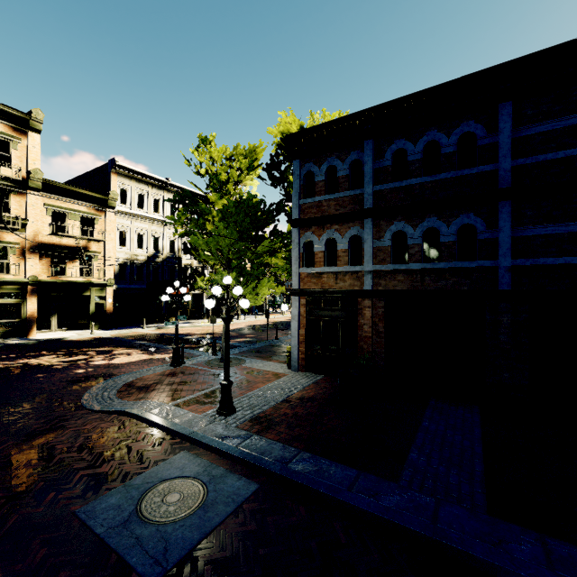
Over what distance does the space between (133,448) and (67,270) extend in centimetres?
2094

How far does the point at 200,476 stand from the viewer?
5.31 meters

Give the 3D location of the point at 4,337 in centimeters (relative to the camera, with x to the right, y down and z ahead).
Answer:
(-1844, 319, 1870)

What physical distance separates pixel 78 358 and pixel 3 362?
300 cm

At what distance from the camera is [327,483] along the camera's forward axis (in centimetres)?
494

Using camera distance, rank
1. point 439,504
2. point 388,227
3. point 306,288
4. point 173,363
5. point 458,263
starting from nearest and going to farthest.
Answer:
point 439,504 → point 458,263 → point 388,227 → point 306,288 → point 173,363

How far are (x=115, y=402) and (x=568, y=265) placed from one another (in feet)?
43.4

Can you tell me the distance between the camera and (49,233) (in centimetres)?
2078

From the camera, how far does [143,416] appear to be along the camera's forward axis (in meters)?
7.48

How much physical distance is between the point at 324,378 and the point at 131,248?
22.8 metres

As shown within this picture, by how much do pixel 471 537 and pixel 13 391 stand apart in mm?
13148

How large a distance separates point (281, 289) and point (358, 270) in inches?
1061

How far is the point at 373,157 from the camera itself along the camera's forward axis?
33.8ft

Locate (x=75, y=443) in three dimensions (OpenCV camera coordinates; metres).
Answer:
(-4.78, 3.47, 6.47)

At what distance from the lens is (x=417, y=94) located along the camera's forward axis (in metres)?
9.19

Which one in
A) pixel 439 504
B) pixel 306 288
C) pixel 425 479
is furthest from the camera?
pixel 306 288

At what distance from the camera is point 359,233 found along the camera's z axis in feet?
34.6

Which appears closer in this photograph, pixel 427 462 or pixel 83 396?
pixel 427 462

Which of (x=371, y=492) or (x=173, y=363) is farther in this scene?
(x=173, y=363)

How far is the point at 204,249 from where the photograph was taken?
12906mm

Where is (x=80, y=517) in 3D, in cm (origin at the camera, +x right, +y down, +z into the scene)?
(-313, 344, 434)

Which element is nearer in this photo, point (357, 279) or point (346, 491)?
point (346, 491)

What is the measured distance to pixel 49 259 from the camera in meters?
20.8
